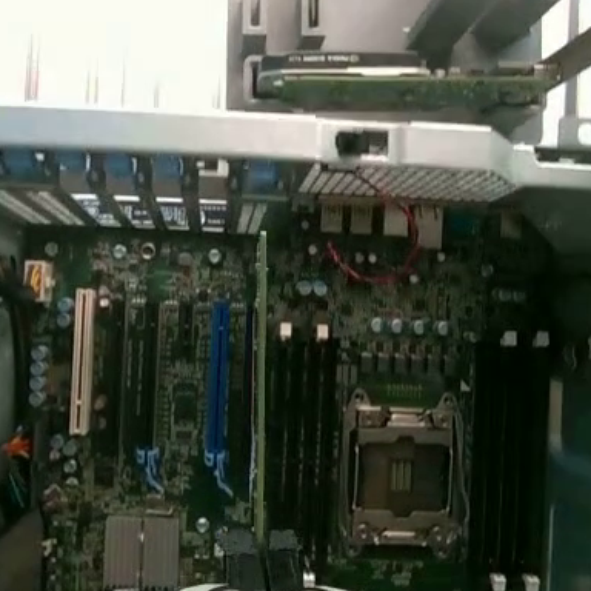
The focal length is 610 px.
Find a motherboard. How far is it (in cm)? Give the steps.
Location: (380, 313)
Opposite edges: (31, 407), (541, 418)
Size in pixels = sqrt((541 - 31)^2 + (418 - 407)^2) = 510 px
Real size ≈ 31.5 cm
Depth = focal length * real size / size in pixels = 610 * 31.5 / 510 = 37.7 cm
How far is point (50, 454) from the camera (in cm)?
36.3
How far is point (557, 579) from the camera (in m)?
0.359
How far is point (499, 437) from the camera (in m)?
0.375
